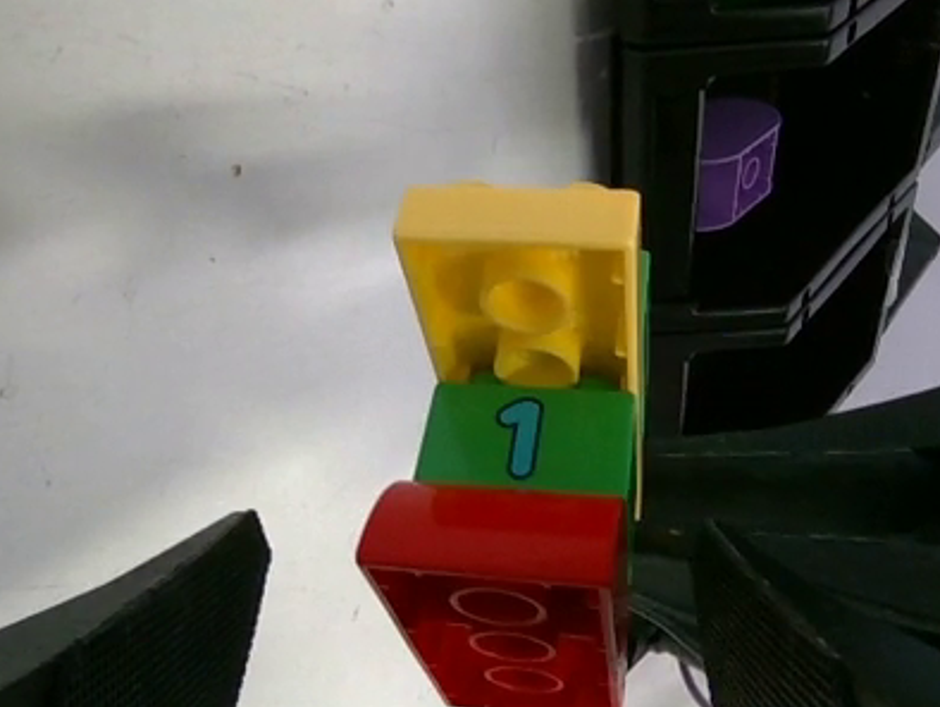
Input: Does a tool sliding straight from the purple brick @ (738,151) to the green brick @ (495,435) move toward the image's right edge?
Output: No
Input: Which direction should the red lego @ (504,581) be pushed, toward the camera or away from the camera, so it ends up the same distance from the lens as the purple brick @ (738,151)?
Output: Away from the camera
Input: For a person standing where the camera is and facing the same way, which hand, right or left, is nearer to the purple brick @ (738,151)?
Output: Right
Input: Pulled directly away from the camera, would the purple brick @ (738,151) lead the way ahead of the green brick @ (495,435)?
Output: Yes
